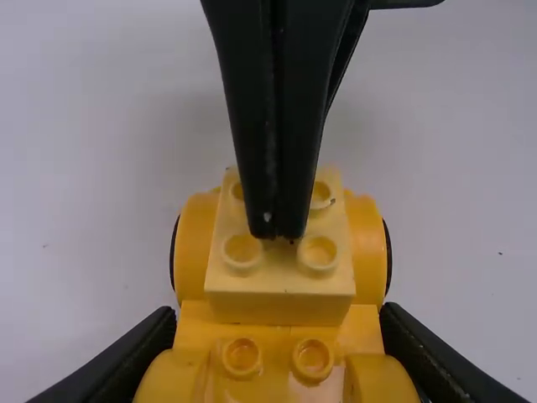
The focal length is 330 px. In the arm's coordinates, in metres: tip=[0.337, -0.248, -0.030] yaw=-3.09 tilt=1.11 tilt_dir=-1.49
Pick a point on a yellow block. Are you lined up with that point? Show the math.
Yellow block: pixel (277, 281)
Going straight down, the gripper lands at: (277, 323)
Gap right in the image ≈ 0.001 m
Gap up in the image ≈ 0.000 m
Image right, in the arm's axes = (cos(yaw), sin(yaw)) = (cos(-3.09), sin(-3.09)) = (-0.999, -0.052)
Image up, in the arm's axes = (-sin(yaw), cos(yaw)) = (0.052, -0.999)
Move = gap right × image right + gap up × image up = 0.001 × (-0.999, -0.052) + 0.000 × (0.052, -0.999) = (-0.001, 0.000) m
New position = tip + move = (0.337, -0.248) + (-0.001, 0.000) = (0.336, -0.248) m
Length of the move = √((-0.001)² + 0.000²) = 0.001 m
Lined up (within 0.02 m)? 0.001 < 0.02, so yes
